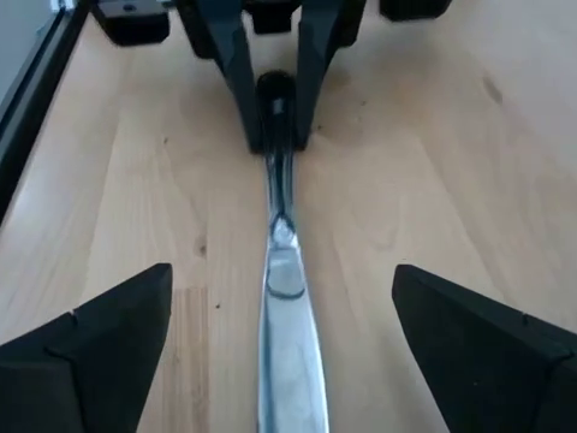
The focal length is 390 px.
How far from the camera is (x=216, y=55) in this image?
6.37 inches

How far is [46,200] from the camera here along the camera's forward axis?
16.6cm

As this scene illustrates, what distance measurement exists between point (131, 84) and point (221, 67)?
0.085 m

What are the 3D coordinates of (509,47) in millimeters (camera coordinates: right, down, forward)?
(112, -87, 210)

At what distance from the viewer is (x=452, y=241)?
0.141 meters

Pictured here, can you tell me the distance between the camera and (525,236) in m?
0.141

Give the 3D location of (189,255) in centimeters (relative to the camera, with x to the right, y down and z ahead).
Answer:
(-3.7, 1.5, 14.3)

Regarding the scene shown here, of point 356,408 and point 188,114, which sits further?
point 188,114

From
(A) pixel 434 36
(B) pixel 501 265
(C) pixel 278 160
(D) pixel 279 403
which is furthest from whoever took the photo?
(A) pixel 434 36

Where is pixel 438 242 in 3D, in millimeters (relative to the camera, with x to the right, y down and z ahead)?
(52, 9, 141)

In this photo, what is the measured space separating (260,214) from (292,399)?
0.230ft

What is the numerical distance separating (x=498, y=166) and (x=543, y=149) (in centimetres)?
2.1

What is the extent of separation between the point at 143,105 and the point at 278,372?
16.0 centimetres

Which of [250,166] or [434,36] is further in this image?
[434,36]

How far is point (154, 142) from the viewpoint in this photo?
18.5 cm

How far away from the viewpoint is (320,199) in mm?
156

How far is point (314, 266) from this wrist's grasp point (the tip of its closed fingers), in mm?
29

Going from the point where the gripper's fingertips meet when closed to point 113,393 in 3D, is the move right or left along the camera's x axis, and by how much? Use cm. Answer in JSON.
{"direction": "left", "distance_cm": 3.2}

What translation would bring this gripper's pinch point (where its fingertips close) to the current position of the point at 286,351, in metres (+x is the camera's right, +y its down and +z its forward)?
(-0.001, 0.021, 0.003)

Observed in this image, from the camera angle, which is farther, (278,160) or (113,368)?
(278,160)

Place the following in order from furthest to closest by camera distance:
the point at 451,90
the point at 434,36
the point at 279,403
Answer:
the point at 434,36, the point at 451,90, the point at 279,403

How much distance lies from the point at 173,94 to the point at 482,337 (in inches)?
7.39

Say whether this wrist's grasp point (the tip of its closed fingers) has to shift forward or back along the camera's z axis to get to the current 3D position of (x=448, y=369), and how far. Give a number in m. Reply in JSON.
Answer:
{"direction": "back", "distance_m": 0.024}

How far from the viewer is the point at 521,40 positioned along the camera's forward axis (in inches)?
8.38

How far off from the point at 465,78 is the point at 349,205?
3.87 inches

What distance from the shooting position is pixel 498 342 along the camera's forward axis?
72 millimetres

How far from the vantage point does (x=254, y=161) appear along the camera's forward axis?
0.562ft
